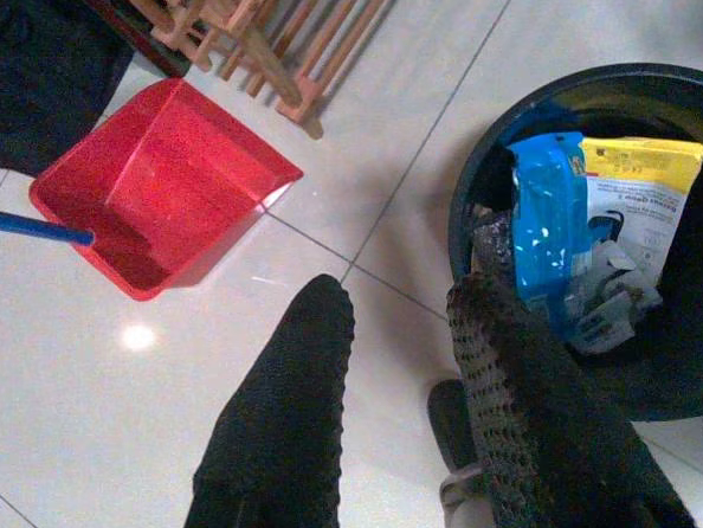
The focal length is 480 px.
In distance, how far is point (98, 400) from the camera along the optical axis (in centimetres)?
71.1

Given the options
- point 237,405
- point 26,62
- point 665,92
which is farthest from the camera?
point 26,62

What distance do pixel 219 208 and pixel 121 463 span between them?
39.1 centimetres

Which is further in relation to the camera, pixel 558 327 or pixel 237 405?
pixel 558 327

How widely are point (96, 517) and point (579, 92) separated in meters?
0.811

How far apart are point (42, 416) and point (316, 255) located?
1.574 feet

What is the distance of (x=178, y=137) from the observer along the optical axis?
0.697 metres

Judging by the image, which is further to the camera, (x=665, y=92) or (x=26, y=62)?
(x=26, y=62)

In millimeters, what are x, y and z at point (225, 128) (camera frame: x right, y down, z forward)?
(-178, -191, 687)

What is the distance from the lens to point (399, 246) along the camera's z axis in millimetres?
648

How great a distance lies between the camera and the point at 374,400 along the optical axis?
2.086 ft

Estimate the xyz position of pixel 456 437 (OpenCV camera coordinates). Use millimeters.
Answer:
(125, 207, 571)

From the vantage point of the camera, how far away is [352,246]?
2.189 feet

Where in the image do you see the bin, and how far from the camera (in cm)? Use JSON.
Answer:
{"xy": [595, 77], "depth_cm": 37.5}

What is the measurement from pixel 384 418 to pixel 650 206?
1.299 feet

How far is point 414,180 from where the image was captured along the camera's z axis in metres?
0.649

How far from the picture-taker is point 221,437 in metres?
0.062

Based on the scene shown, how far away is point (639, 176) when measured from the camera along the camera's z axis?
1.473 feet
